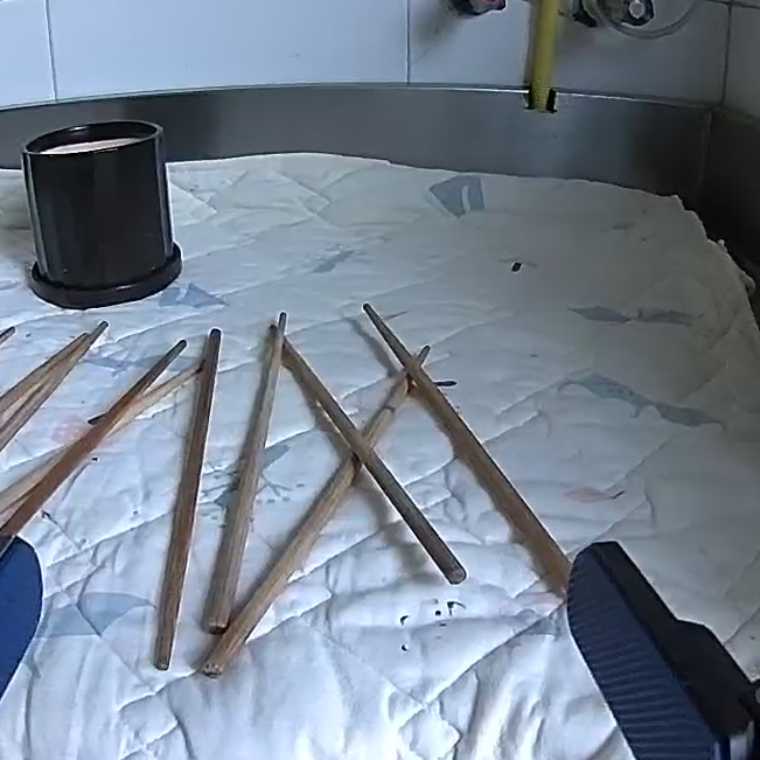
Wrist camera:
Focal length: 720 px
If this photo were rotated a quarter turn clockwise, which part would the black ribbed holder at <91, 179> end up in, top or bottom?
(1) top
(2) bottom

1

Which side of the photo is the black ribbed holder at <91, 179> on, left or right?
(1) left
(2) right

1

